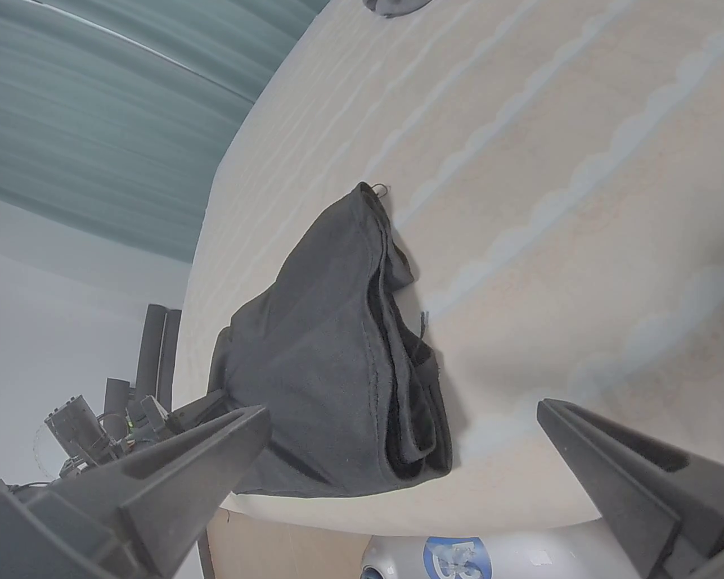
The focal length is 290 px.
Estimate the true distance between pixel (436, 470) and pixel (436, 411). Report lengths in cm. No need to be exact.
3 centimeters
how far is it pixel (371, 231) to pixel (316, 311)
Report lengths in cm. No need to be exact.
8 centimeters
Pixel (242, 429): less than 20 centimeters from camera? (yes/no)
Yes
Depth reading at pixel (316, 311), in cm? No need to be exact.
23 centimeters
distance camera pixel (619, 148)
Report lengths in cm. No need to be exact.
10 centimeters
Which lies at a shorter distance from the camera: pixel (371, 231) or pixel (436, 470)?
Pixel (436, 470)
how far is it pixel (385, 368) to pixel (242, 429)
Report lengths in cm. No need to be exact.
9 centimeters
